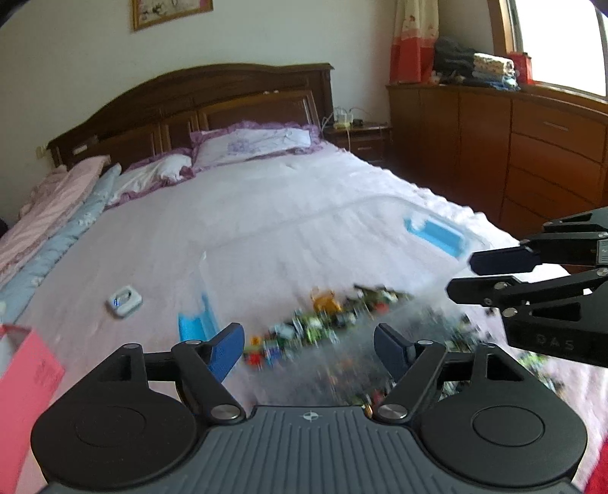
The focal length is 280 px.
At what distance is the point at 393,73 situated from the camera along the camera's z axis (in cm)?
181.9

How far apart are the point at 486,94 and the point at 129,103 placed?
2187 millimetres

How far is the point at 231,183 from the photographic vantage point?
1099 millimetres

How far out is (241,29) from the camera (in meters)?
1.432

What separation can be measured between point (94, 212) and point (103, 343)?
1.056 metres

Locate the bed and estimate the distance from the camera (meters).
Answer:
[228,213], 0.813 meters

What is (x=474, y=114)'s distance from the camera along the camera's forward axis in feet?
4.027

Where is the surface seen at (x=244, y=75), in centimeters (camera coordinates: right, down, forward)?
(-44.8, -124.6, 158.7)

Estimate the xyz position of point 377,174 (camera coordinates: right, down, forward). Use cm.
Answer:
(23.9, -31.0, 98.2)

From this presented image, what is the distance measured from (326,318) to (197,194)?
0.892 meters

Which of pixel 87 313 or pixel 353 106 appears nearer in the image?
pixel 87 313

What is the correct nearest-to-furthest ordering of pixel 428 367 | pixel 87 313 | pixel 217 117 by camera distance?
pixel 428 367
pixel 87 313
pixel 217 117

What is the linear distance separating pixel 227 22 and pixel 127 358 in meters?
2.173

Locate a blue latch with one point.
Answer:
(198, 323)

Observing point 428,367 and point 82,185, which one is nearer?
point 428,367

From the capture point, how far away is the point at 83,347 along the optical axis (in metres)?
0.371

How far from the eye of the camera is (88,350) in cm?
36.3

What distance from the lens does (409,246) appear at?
535mm

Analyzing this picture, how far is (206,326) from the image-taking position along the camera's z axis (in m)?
0.259
